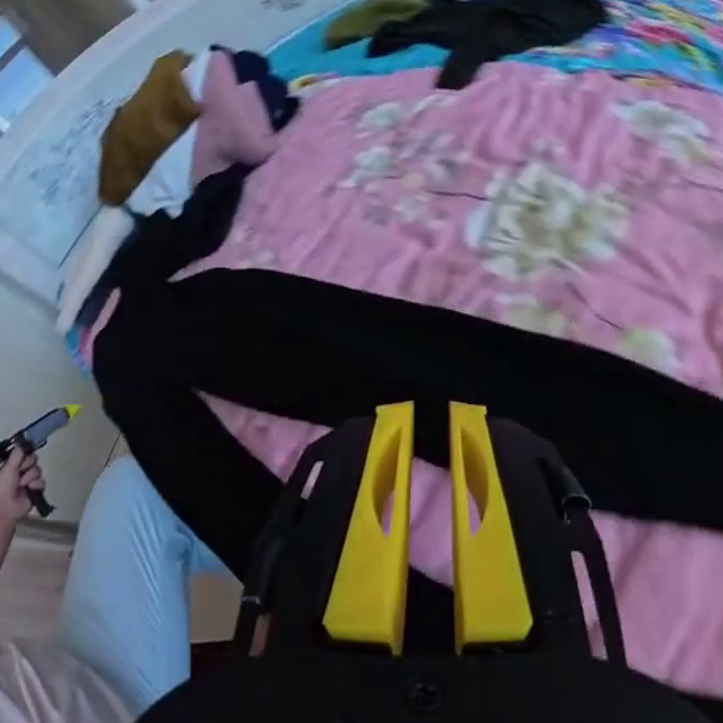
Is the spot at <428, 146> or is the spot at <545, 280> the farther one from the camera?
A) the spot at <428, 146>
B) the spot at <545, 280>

A

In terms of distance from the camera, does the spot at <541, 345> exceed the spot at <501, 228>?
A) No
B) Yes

A

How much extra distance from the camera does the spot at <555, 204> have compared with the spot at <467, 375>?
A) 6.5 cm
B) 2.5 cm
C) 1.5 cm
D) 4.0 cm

D

